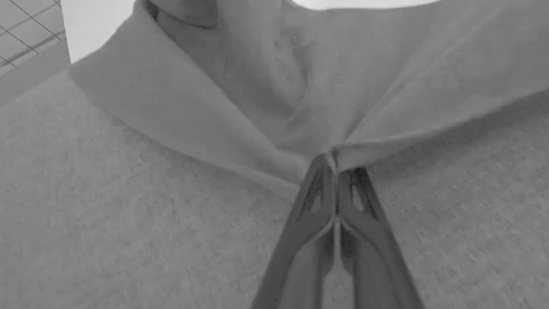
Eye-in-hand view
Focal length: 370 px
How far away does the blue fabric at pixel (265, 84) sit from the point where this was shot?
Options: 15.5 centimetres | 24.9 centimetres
15.5 centimetres
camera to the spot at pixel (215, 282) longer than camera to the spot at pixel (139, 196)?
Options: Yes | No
No
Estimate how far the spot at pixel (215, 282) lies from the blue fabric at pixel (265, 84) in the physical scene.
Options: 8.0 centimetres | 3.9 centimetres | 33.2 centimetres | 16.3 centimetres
8.0 centimetres
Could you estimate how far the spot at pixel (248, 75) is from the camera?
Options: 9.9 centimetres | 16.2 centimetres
16.2 centimetres
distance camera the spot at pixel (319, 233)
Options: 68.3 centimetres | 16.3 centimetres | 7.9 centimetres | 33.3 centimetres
7.9 centimetres
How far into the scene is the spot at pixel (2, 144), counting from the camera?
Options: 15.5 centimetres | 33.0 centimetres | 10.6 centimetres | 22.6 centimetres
22.6 centimetres
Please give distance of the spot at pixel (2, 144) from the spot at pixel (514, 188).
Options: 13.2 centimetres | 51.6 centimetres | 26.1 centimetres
26.1 centimetres
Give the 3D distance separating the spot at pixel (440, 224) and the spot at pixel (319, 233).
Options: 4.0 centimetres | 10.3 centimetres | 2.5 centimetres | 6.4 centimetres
6.4 centimetres
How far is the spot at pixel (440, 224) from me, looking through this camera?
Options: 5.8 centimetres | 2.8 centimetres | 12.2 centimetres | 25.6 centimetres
12.2 centimetres
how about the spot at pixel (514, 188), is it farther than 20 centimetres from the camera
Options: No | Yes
No
